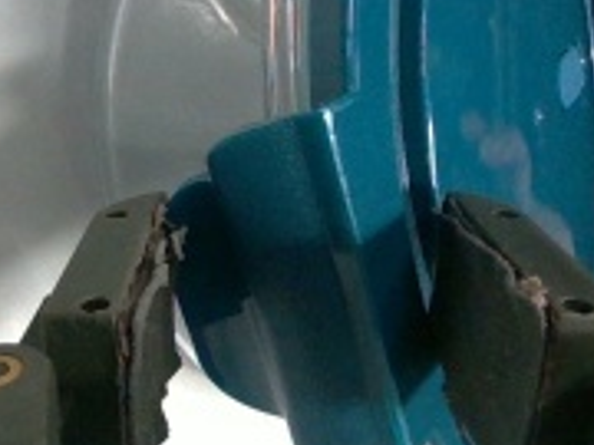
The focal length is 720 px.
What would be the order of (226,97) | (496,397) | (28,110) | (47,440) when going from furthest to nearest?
(226,97) > (28,110) > (496,397) > (47,440)

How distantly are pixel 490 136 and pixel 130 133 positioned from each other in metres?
0.079

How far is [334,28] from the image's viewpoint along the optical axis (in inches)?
3.54

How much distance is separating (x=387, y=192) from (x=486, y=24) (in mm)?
53

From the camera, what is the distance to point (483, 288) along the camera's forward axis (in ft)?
0.284

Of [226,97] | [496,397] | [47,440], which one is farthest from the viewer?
[226,97]

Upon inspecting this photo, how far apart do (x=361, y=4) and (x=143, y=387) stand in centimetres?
5.3

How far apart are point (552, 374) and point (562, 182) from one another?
0.369 ft

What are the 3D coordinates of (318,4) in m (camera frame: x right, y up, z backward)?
(0.003, 0.027, -0.091)

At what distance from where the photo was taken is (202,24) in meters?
0.168

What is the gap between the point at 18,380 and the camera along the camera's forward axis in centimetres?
6.4

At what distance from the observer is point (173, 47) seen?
16.8 centimetres

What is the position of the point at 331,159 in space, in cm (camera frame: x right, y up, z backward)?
(0.4, 0.8, -8.7)

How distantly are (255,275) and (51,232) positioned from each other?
6.2 centimetres

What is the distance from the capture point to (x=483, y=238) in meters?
0.090

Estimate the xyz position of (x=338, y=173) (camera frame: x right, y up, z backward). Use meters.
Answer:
(0.005, 0.006, -0.088)

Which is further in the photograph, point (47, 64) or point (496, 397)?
point (47, 64)

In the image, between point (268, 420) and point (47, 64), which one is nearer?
point (47, 64)

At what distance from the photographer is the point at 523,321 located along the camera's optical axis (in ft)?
0.250

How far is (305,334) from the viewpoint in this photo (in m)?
0.097

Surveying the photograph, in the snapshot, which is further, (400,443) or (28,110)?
(28,110)

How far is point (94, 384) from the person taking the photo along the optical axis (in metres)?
0.073

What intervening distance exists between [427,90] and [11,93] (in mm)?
85
